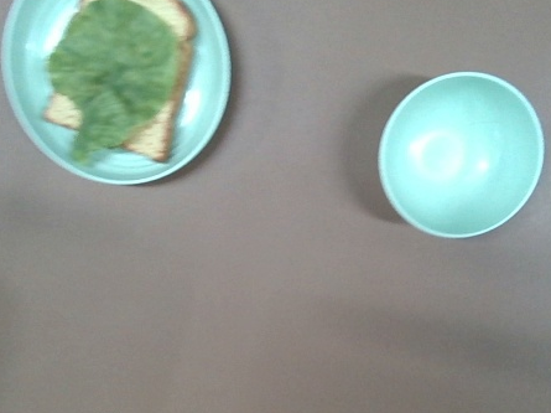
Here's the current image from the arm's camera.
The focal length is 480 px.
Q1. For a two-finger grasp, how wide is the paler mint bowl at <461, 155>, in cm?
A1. 13.8 centimetres

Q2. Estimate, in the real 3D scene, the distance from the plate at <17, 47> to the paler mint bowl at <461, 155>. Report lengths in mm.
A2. 407 millimetres

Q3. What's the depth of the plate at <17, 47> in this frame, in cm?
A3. 41.8 centimetres

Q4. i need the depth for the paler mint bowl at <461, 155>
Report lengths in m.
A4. 0.440 metres

